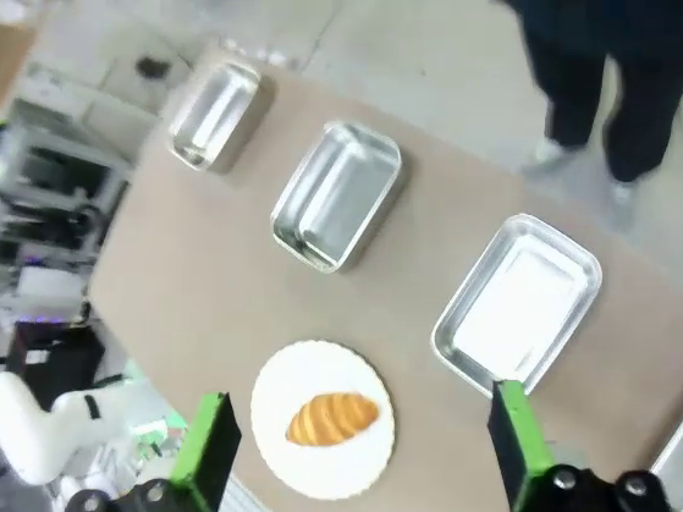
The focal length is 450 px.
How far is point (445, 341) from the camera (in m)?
0.479
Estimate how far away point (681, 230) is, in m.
1.018
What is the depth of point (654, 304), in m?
0.375
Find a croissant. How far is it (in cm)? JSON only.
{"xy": [334, 419], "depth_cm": 51.0}
